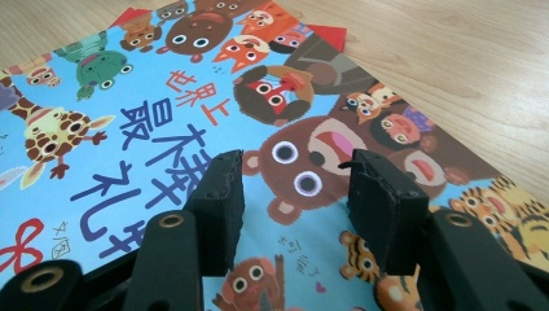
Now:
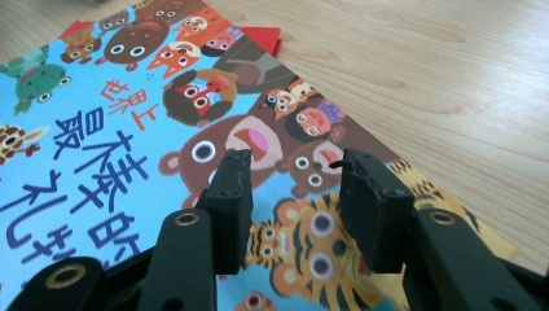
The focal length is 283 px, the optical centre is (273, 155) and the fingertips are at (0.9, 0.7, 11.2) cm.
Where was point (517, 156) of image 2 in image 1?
out of view
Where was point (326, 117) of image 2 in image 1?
[414, 125]
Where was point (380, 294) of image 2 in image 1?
out of view
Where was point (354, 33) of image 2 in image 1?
[421, 38]
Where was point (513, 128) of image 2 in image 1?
out of view
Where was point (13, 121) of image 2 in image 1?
[76, 106]
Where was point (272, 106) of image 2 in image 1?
[354, 110]
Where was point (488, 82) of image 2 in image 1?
out of view
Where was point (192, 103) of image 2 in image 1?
[266, 100]
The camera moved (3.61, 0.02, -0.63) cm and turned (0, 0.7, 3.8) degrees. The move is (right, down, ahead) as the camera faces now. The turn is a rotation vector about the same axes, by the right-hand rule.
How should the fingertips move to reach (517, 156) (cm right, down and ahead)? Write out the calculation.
Same point in image 1: out of view, so can't triangulate
Depth by eye ≈ 13.6 cm
Right of the camera = (x - centre x) × depth / focal length = (517 - 273) × 13.6 / 283 = 11.7 cm
Down from the camera = (y - centre y) × depth / focal length = (156 - 155) × 13.6 / 283 = 0.0 cm
Offset = (right, down, depth) - fingertips = (11.7, 0.0, 13.6) - (0.9, 0.7, 11.2) = (10.8, -0.7, 2.4) cm
Between the fingers? no
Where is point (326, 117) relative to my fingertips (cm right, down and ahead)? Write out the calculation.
Same point in image 1: (414, 125)
Lens distortion: small
Corrected for the turn = (414, 125) rotated by (0, -0.7, -3.8) degrees = (407, 116)
Shift in x = 407 - 326 = 81 px
Pixels from centre = 407 - 273 = 134 px
Depth = (focal length × move right - pixels from centre × move ahead) / shift = (283 × 3.61 - 134 × (-0.63)) / 81 = (1021.63 - (-84.42)) / 81 = 1106.05 / 81 = 13.7 cm
Right of the camera = (x - centre x) × depth / focal length = (326 - 273) × 13.7 / 283 = 2.6 cm
Down from the camera = (y - centre y) × depth / focal length = (117 - 155) × 13.7 / 283 = -1.8 cm
Offset = (right, down, depth) - fingertips = (2.6, -1.8, 13.7) - (0.9, 0.7, 11.2) = (1.7, -2.5, 2.5) cm
Between the fingers? no
